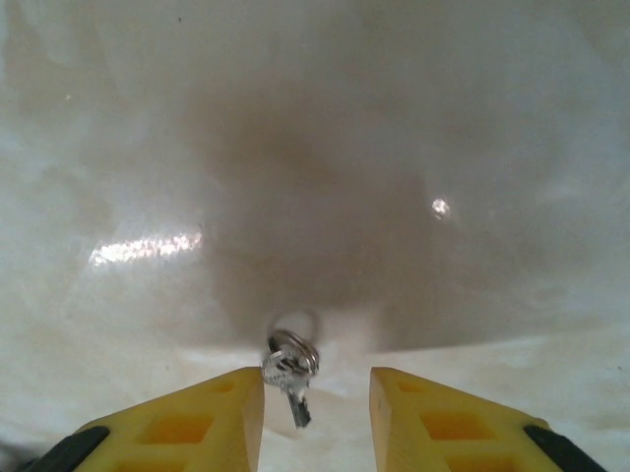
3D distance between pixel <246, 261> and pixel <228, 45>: 4.3 cm
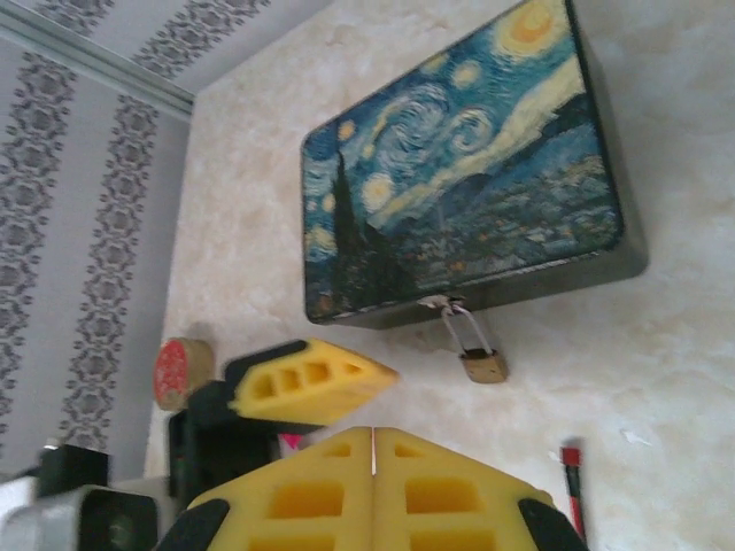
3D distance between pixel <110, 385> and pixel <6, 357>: 14.6 cm
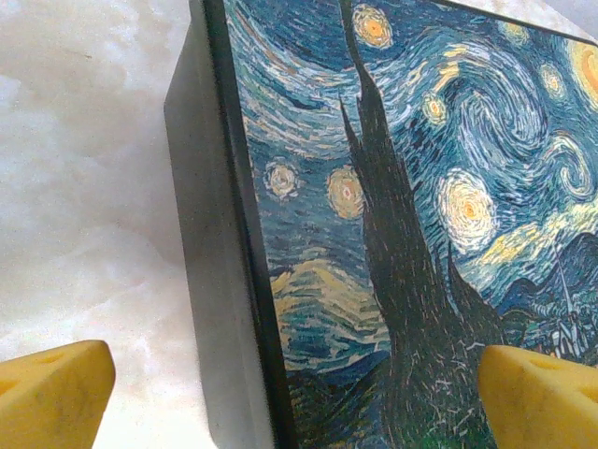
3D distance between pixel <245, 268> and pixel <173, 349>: 8.9 cm
